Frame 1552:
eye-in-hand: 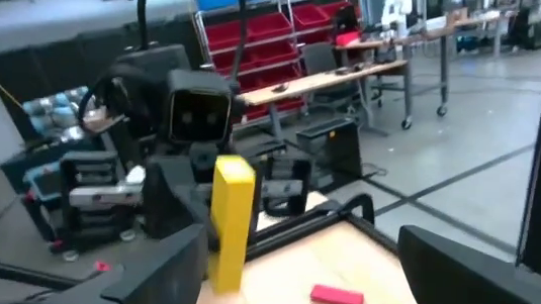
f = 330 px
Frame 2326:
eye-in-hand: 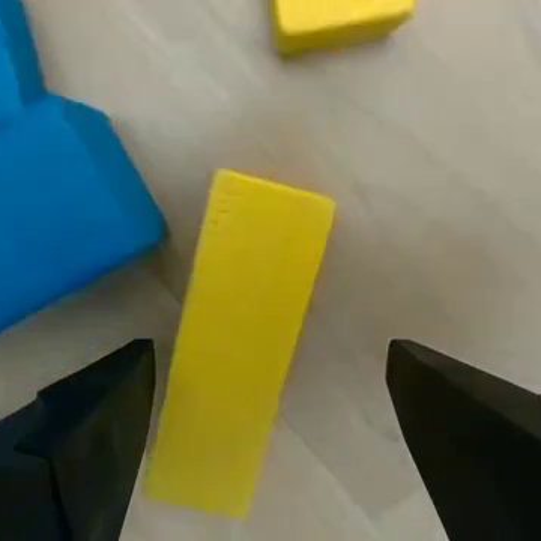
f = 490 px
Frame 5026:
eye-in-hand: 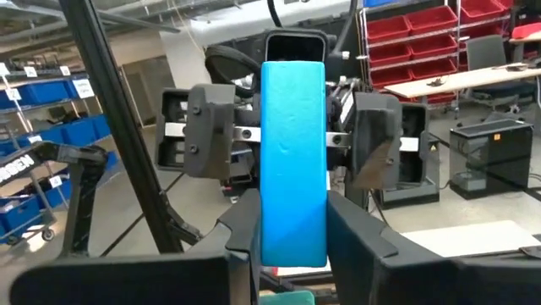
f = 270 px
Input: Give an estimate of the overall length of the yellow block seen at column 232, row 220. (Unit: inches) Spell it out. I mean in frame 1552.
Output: Three inches.
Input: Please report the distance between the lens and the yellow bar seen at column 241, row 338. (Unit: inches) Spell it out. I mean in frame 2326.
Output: Four inches.
